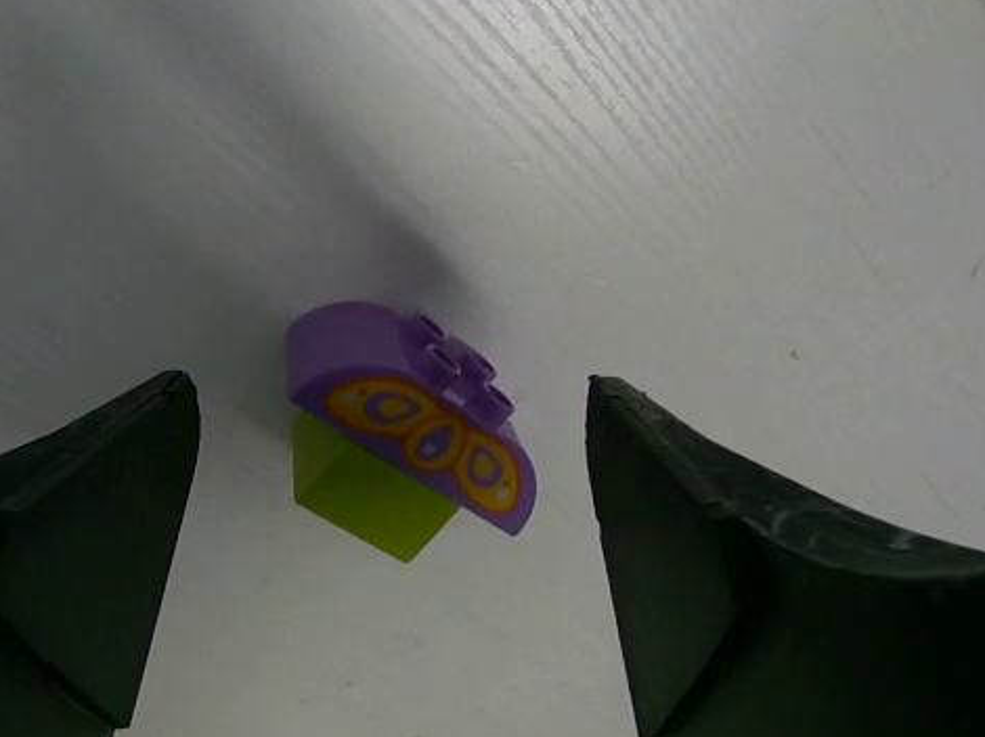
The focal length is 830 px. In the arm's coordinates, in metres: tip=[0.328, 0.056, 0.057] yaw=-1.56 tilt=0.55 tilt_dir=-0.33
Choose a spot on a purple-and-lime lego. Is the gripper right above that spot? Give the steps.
Purple-and-lime lego: at (403, 388)
Where the gripper would land: (373, 348)
Offset right in the picture ≈ 0.005 m
Offset up in the picture ≈ -0.007 m
Picture right, in the arm's axes = (cos(yaw), sin(yaw)) = (cos(-1.56), sin(-1.56)) = (0.011, -1.000)
Picture up, in the arm's axes = (-sin(yaw), cos(yaw)) = (1.000, 0.011)
Move = offset right × picture right + offset up × picture up = 0.005 × (0.011, -1.000) + (-0.007) × (1.000, 0.011) = (-0.007, -0.005) m
New position = tip + move = (0.328, 0.056) + (-0.007, -0.005) = (0.321, 0.051) m
Length of the move = √((-0.007)² + (-0.005)²) = 0.009 m
Lined up (within 0.02 m)? 0.009 < 0.02, so yes
